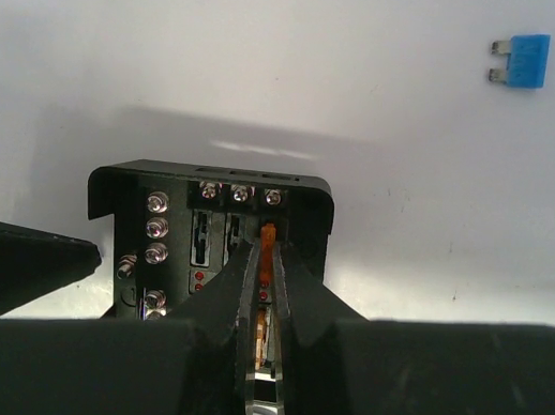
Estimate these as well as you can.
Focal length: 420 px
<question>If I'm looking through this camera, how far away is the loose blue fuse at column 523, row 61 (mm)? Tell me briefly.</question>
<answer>The loose blue fuse at column 523, row 61 lies at roughly 149 millimeters from the camera.</answer>
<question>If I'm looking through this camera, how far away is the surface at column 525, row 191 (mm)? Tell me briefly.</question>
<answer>The surface at column 525, row 191 lies at roughly 162 millimeters from the camera.</answer>
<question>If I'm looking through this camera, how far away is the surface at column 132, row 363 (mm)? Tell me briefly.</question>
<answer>The surface at column 132, row 363 lies at roughly 32 millimeters from the camera.</answer>
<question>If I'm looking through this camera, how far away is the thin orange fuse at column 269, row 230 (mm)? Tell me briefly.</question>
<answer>The thin orange fuse at column 269, row 230 lies at roughly 148 millimeters from the camera.</answer>
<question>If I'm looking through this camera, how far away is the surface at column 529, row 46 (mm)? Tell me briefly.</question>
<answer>The surface at column 529, row 46 lies at roughly 147 millimeters from the camera.</answer>
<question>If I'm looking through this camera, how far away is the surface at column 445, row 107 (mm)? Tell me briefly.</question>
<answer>The surface at column 445, row 107 lies at roughly 158 millimeters from the camera.</answer>
